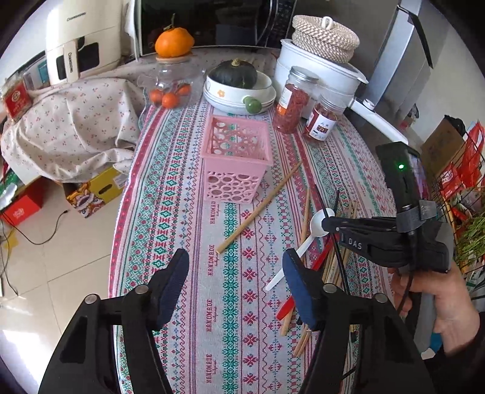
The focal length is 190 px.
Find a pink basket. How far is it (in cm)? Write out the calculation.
Location: (236, 147)
Endpoints: (232, 202), (241, 118)
Apparent span = √((241 − 232)² + (202 − 118)²) = 84 px
Actual span ≈ 11.7 cm
Depth = focal length × actual span / apparent span = 190 × 11.7 / 84 = 26.5 cm
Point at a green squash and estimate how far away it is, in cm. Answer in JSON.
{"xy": [236, 73], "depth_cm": 32.1}
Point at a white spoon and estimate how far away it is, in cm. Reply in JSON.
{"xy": [315, 223], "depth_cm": 26.8}
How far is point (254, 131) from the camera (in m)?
0.233
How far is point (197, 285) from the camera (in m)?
0.209
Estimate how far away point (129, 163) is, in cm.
49.1
